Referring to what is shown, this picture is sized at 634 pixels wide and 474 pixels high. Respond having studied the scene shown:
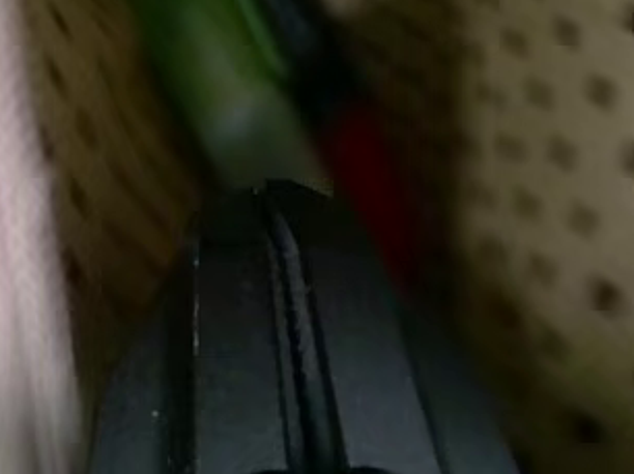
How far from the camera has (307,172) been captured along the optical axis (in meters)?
0.128

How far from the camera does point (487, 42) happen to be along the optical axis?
0.372 feet

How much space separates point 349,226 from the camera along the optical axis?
3.14 inches

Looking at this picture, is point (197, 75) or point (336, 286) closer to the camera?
point (336, 286)

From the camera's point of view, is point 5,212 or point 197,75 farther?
point 197,75

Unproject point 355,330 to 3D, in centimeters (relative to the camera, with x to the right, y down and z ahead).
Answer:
(0.3, 0.7, 6.8)

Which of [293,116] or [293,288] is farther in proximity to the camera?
[293,116]

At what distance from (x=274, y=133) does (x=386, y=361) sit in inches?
2.58

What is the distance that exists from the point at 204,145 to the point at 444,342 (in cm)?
6.5

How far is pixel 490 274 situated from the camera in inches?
4.54

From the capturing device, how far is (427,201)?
5.08 inches

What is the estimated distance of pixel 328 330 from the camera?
67 mm

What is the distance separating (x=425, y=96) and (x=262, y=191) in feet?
0.164

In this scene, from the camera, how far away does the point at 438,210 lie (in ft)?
0.417

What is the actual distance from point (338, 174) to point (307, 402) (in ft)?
0.229

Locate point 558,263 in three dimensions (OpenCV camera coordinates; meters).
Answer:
(0.028, 0.003, 0.099)

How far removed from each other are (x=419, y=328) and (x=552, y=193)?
3.8 cm

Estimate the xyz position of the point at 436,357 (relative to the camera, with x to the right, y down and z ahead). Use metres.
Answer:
(0.009, 0.010, 0.069)

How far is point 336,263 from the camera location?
74 mm

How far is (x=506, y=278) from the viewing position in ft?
0.364

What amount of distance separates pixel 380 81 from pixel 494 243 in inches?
1.35
